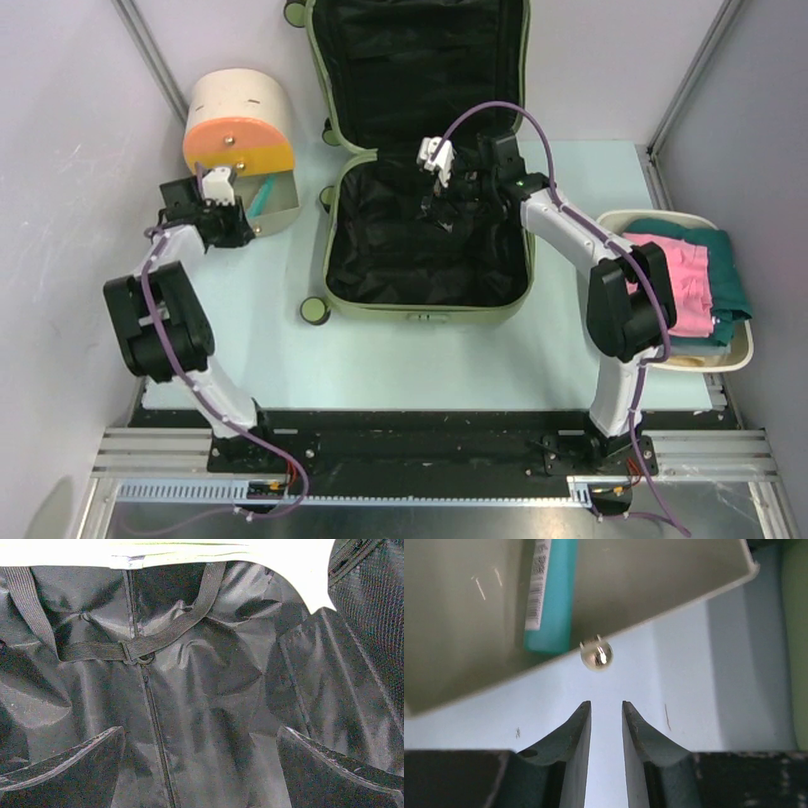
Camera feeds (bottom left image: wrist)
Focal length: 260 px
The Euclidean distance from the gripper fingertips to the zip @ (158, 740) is 17.5 centimetres.
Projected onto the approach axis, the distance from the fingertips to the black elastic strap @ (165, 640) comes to 19.3 centimetres.
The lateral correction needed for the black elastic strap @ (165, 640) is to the left.
